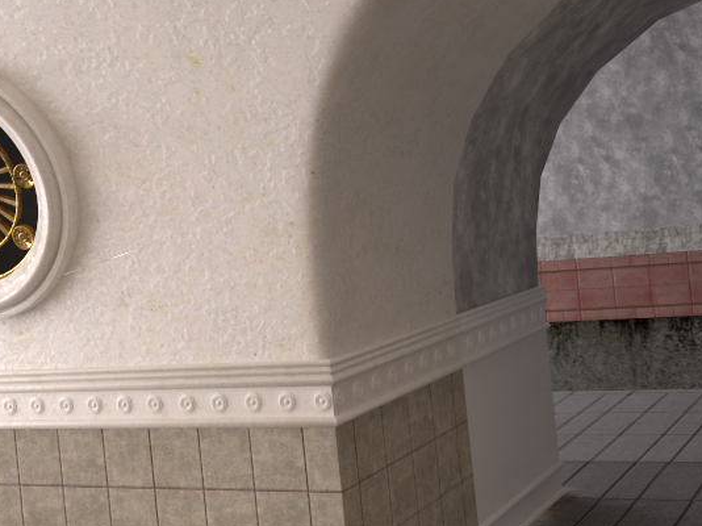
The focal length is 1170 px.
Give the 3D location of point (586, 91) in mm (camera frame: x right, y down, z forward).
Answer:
(2428, -1764, 11813)

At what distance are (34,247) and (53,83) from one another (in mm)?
741

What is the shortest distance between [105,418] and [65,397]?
233mm

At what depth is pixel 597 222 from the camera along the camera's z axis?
40.5 ft

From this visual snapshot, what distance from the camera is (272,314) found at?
4665mm

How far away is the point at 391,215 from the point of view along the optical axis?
507 cm

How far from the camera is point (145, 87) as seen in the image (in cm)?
456

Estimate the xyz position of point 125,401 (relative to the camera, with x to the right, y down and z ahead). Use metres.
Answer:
(-0.95, 0.59, 5.06)

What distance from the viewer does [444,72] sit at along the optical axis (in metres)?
4.99

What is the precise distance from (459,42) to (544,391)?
2579mm

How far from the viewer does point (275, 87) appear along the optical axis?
4.33m

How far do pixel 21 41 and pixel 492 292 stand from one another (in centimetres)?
274

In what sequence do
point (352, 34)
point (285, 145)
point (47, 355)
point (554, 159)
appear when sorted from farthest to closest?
point (554, 159) → point (47, 355) → point (285, 145) → point (352, 34)

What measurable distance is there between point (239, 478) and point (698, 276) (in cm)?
818

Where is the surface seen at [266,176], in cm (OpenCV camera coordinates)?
(-33, -33, 451)

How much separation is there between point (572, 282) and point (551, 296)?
293mm

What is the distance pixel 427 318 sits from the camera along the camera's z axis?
17.8 feet

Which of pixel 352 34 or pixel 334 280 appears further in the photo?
pixel 334 280

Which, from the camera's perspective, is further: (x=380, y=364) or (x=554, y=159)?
(x=554, y=159)

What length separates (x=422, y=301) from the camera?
5.38m

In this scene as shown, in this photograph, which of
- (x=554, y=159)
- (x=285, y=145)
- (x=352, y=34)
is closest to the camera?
(x=352, y=34)

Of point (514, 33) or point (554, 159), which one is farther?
point (554, 159)

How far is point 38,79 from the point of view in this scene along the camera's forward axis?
476cm
